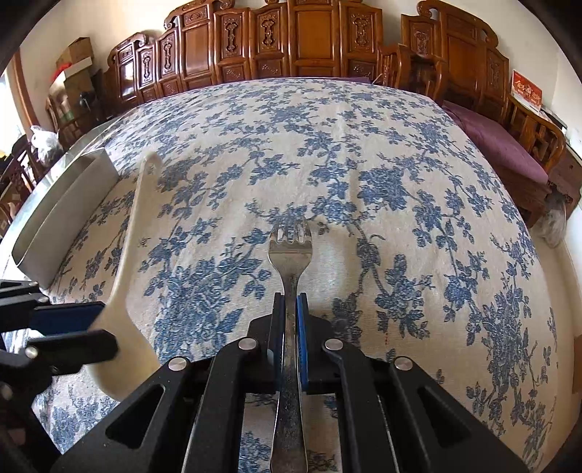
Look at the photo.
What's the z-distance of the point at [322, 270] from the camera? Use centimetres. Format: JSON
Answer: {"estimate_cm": 14.3}
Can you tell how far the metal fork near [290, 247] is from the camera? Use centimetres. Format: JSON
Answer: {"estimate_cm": 13.3}
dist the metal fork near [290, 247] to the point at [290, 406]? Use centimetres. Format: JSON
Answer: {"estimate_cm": 8.9}
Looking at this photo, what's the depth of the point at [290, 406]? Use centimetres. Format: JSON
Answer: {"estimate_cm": 6.0}
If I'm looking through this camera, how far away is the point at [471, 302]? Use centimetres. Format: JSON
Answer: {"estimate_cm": 11.7}
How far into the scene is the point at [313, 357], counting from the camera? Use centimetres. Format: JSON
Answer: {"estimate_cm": 7.4}
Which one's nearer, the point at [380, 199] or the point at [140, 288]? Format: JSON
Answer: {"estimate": "point at [140, 288]"}
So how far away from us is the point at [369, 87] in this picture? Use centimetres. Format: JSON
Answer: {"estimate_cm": 41.4}
